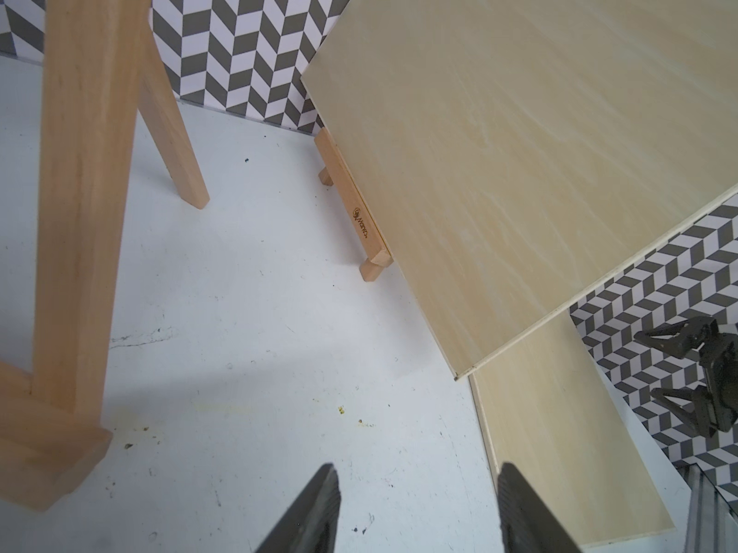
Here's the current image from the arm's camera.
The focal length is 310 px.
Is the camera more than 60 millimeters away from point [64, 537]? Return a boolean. True
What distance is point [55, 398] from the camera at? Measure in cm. About 13.7 centimeters
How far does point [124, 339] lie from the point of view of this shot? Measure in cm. About 21.1 centimeters
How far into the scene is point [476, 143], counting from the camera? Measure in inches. About 9.8 inches
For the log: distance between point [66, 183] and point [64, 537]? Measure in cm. About 15.3 centimeters
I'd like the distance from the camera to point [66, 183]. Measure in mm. About 114 millimeters
